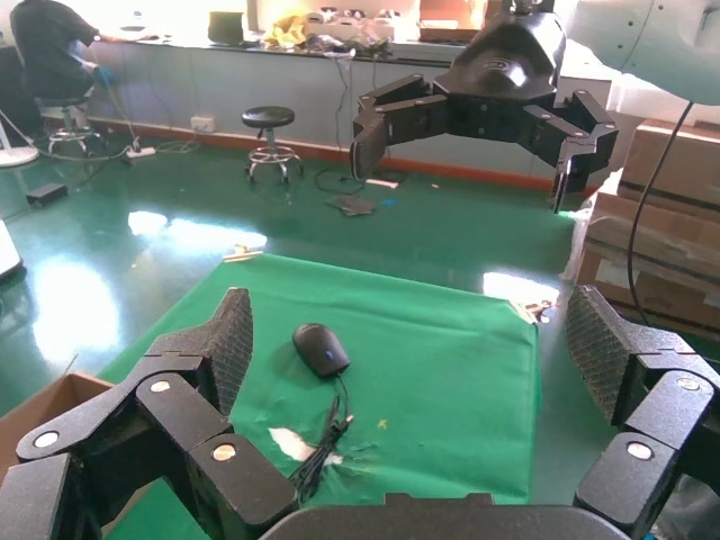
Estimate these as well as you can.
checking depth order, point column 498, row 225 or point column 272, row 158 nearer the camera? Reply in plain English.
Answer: Should be point column 498, row 225.
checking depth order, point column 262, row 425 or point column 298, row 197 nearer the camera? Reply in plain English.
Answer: Should be point column 262, row 425.
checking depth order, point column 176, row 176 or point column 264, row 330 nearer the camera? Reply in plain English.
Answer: Should be point column 264, row 330.
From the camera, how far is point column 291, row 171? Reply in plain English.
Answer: I'd estimate 3.29 meters.
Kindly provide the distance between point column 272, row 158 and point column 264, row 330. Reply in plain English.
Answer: The distance is about 2.63 meters.
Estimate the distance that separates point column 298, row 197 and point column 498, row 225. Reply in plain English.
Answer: About 1.18 meters, straight-line.
